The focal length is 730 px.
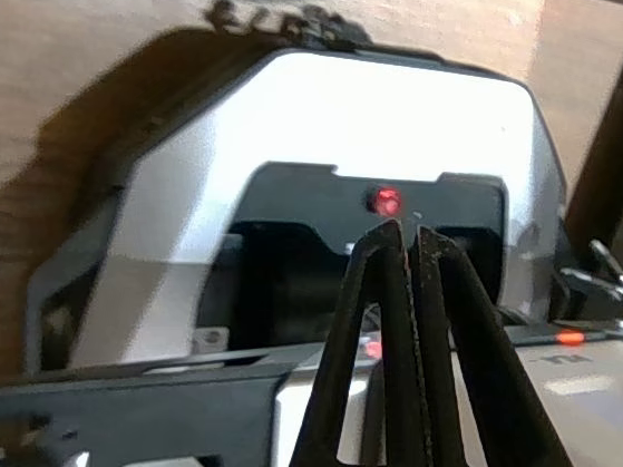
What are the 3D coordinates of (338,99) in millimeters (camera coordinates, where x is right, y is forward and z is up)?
(23, 616, 111)

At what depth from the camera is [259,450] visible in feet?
1.282

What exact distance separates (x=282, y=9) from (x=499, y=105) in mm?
305

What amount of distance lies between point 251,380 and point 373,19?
24.64 inches

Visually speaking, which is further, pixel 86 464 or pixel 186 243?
pixel 186 243

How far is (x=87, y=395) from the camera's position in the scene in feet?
1.155

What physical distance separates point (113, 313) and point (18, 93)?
30.5 cm

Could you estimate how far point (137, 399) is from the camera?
1.186 feet

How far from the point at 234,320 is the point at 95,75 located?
31.8cm

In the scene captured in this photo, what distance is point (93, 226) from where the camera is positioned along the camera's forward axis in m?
0.622

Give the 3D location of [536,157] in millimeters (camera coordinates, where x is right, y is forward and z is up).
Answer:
(227, 728, 76)

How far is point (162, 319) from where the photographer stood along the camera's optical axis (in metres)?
0.641

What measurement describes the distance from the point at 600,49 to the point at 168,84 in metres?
0.604

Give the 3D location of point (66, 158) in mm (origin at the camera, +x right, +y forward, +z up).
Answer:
(-274, 837, 83)

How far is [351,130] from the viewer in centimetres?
63.1

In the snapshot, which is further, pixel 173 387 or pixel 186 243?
pixel 186 243

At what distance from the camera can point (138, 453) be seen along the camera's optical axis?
1.204 ft

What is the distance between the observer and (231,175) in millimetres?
612

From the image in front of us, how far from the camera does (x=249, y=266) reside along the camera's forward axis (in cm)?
70.0

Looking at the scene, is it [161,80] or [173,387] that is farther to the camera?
[161,80]

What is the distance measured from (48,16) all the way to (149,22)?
0.103 m
